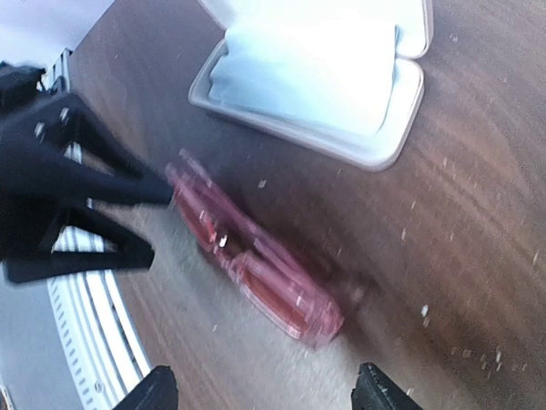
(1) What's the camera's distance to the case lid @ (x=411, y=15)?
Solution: Approximately 12.2 cm.
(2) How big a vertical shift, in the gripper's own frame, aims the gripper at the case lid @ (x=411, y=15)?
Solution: 13.2 cm up.
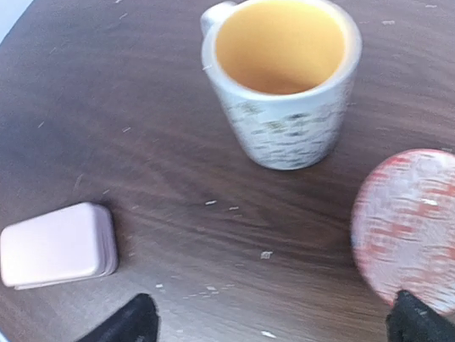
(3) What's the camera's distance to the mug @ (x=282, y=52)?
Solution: Approximately 20.6 cm.
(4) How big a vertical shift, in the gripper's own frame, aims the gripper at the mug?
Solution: 7.7 cm up.
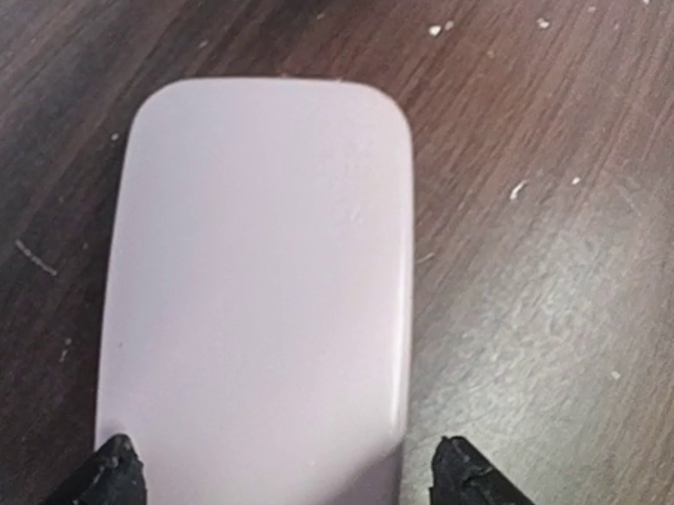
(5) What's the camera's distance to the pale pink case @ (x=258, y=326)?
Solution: Approximately 10.2 cm.
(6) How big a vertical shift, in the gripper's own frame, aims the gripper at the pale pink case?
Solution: 2.2 cm up.
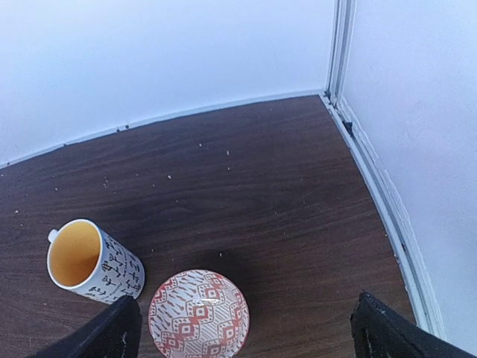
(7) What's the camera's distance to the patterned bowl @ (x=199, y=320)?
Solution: Approximately 28.3 cm.
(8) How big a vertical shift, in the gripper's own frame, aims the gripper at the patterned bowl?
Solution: 19.3 cm down.
